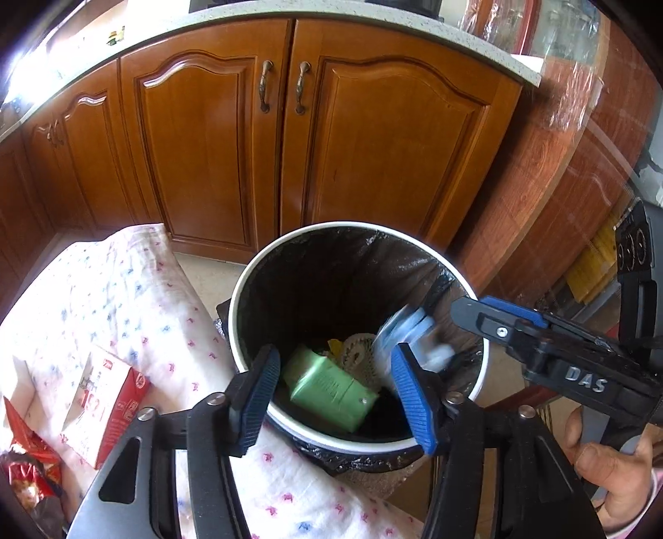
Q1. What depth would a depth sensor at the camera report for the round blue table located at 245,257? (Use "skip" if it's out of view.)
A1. skip

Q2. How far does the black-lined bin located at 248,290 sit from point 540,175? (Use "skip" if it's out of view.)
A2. Measured in 3D, the distance from point 540,175 to the black-lined bin located at 248,290 is 0.58m.

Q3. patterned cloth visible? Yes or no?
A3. yes

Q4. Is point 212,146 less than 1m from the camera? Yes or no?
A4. yes

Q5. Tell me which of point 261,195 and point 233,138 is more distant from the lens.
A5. Ranking point 261,195 and point 233,138 by depth, the farther comes out as point 261,195.

